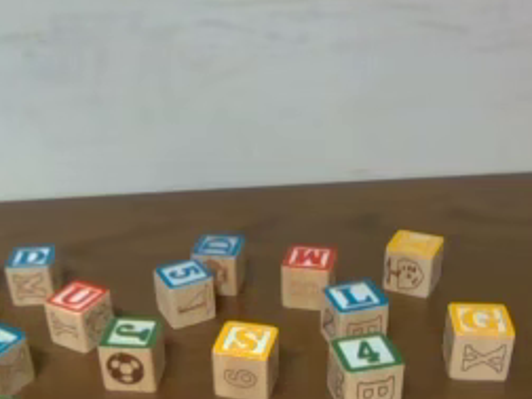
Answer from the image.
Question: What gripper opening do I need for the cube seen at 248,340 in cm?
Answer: 3.4 cm

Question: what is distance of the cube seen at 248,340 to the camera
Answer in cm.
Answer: 36.3 cm

